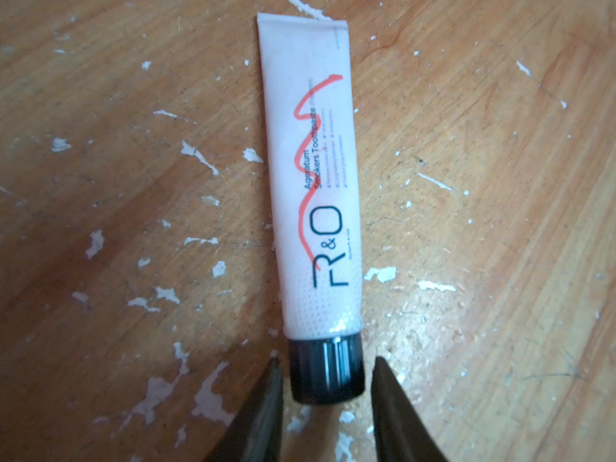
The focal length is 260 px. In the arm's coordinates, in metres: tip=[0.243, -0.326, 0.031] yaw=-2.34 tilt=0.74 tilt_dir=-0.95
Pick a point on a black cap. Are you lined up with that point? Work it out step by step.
Black cap: at (327, 368)
Spot straight below the gripper: (323, 371)
Gap right in the picture: about 0.000 m
Gap up in the picture: about 0.003 m
Picture right, in the arm's axes = (cos(yaw), sin(yaw)) = (cos(-2.34), sin(-2.34)) = (-0.696, -0.718)
Picture up, in the arm's axes = (-sin(yaw), cos(yaw)) = (0.718, -0.696)
Move = gap right * picture right + gap up * picture up = 0.000 * (-0.696, -0.718) + 0.003 * (0.718, -0.696) = (0.002, -0.002) m
New position = tip + move = (0.243, -0.326) + (0.002, -0.002) = (0.245, -0.328) m
Length of the move = sqrt(0.002^2 + (-0.002)^2) = 0.003 m
Lined up (within 0.02 m)? 0.003 < 0.02, so yes
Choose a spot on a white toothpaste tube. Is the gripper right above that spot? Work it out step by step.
White toothpaste tube: at (304, 47)
Spot straight below the gripper: (323, 371)
Gap right in the picture: about -0.010 m
Gap up in the picture: about 0.132 m
Picture right, in the arm's axes = (cos(yaw), sin(yaw)) = (cos(-2.34), sin(-2.34)) = (-0.696, -0.718)
Picture up, in the arm's axes = (-sin(yaw), cos(yaw)) = (0.718, -0.696)
Move = gap right * picture right + gap up * picture up = -0.010 * (-0.696, -0.718) + 0.132 * (0.718, -0.696) = (0.102, -0.085) m
New position = tip + move = (0.243, -0.326) + (0.102, -0.085) = (0.345, -0.411) m
Length of the move = sqrt(0.102^2 + (-0.085)^2) = 0.133 m
Lined up (within 0.02 m)? 0.133 >= 0.02, so no
